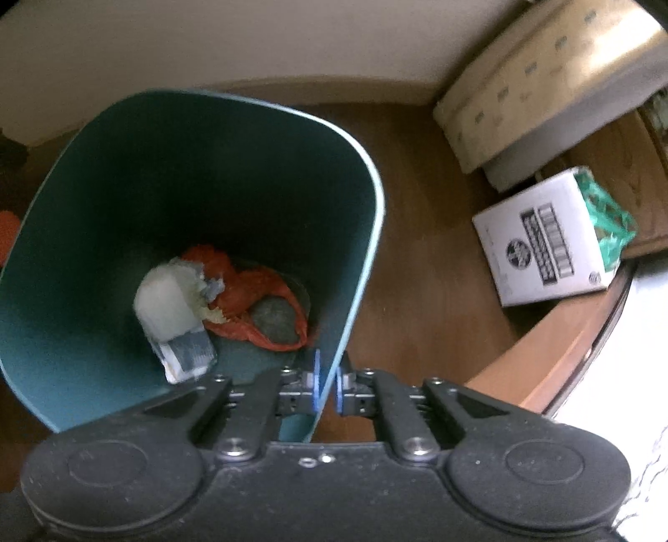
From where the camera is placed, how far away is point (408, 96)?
1.889 feet

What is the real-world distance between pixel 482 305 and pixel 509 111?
0.392 metres

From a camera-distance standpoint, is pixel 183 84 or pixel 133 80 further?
pixel 183 84

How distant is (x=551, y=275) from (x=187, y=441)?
605 millimetres

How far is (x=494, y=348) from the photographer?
22.14 inches

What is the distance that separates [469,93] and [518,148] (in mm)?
155

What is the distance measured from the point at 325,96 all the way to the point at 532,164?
459 mm

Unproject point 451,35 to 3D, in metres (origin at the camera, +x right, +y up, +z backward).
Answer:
(0.223, 0.443, -0.384)

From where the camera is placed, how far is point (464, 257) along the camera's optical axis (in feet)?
1.871

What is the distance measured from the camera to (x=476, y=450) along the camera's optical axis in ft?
0.161

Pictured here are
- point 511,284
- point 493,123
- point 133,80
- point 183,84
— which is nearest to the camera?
point 133,80

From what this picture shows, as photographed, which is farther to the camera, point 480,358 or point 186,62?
point 480,358

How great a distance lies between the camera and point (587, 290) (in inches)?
15.48

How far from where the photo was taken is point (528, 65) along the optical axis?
0.338 m

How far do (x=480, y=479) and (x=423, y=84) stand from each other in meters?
0.705

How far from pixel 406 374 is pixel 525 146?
0.519 m

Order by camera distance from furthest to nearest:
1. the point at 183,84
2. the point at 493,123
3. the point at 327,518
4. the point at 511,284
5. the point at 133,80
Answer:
the point at 511,284 → the point at 493,123 → the point at 183,84 → the point at 133,80 → the point at 327,518

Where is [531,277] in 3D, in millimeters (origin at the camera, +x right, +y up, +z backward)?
(397, 4, -501)

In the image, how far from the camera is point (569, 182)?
37.4 cm

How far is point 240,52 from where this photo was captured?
1.073ft

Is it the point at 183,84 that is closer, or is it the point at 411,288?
the point at 183,84

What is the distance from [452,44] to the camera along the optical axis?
0.415 m

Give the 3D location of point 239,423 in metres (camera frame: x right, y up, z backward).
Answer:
(-0.020, -0.033, -0.061)
